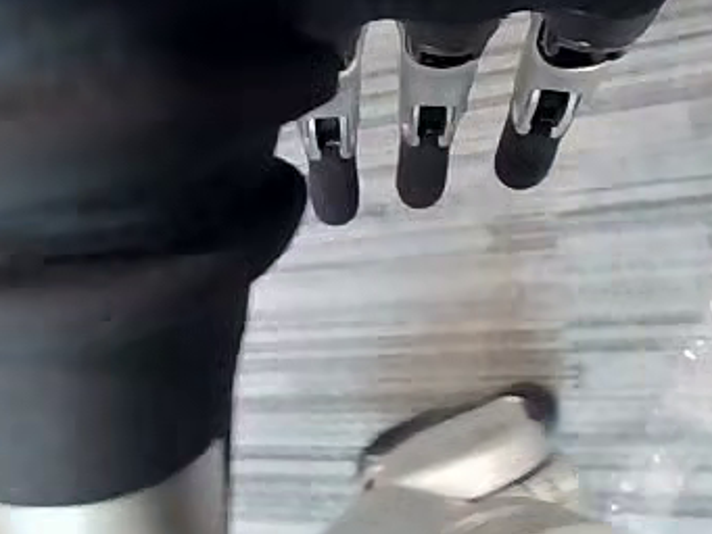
Estimate depth: the point at (x=305, y=441).
Options: 2.25 m | 1.17 m | 0.61 m
0.61 m

Estimate depth: the point at (x=424, y=92).
Options: 0.17 m | 0.30 m
0.17 m

Estimate depth: the point at (x=113, y=36).
Options: 0.05 m | 0.09 m
0.05 m

Estimate depth: the point at (x=710, y=92).
Options: 4.57 m | 2.24 m | 1.10 m | 0.54 m
0.54 m

Estimate depth: the point at (x=552, y=111).
Options: 0.27 m | 0.44 m | 0.74 m | 0.16 m
0.16 m

Estimate depth: the point at (x=602, y=230).
Options: 0.55 m | 1.16 m | 0.26 m | 0.12 m
0.55 m

Determine the distance from the point at (x=644, y=288) to the point at (x=710, y=92).
Options: 0.18 m | 0.09 m
0.18 m

